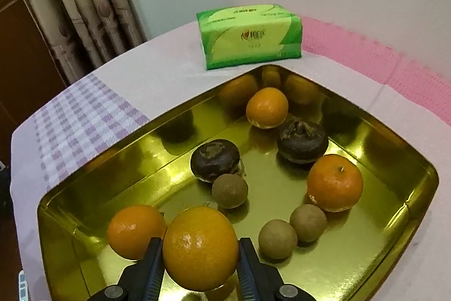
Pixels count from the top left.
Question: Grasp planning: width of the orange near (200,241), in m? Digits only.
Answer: 0.034

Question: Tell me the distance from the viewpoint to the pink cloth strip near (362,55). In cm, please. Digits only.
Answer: 27.5

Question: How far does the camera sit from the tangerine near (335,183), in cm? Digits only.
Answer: 13.8

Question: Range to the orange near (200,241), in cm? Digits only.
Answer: 10.2

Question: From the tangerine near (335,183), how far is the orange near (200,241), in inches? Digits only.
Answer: 3.8

